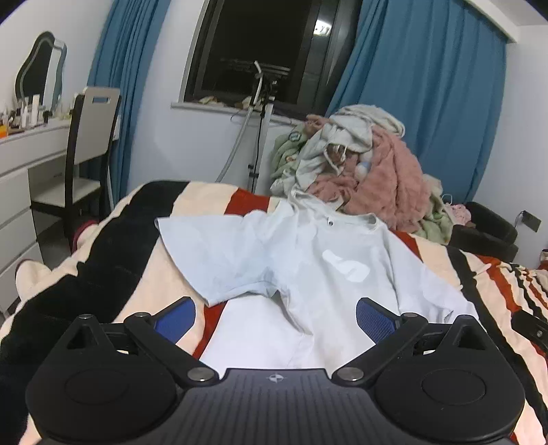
Query: Out of pixel x=90, y=383 and pixel x=426, y=123, which one is the farther away?
Result: pixel x=426, y=123
Query: Is pixel x=335, y=153 less than 3000 mm away from where the picture was taken? Write 1 for yes and 0 for no.
Result: 1
Query: How far into the scene is pixel x=275, y=302, counting from the camera in millimetres? Digits only.
Result: 322
Query: Pixel x=436, y=76 is how far from the camera in millimetres? Digits only.
Result: 1265
Query: For this image, determine the depth of pixel x=159, y=244. I need it in millimetres. Digits only.
Result: 349
Query: Distance between pixel x=159, y=244 and pixel x=335, y=153 please
I need it in millimetres. Digits only.
Result: 972
Query: Check whether the distance from the camera to pixel x=401, y=73 exceeds 2900 mm. Write 1 for yes and 0 for no.
Result: 0
Query: dist pixel x=426, y=123 to pixel x=401, y=73 in millimetres? Digits only.
Result: 394
